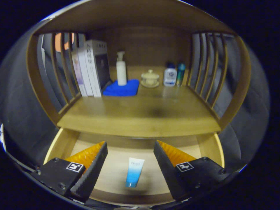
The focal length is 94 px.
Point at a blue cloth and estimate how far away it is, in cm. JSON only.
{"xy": [121, 88], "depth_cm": 38.0}
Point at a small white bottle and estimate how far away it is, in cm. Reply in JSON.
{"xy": [170, 76], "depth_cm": 40.0}
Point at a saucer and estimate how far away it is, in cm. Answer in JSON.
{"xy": [147, 86], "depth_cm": 40.7}
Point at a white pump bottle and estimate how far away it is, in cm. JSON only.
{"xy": [121, 70], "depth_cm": 40.8}
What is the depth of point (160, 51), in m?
0.38
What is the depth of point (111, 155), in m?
0.28
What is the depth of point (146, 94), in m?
0.35
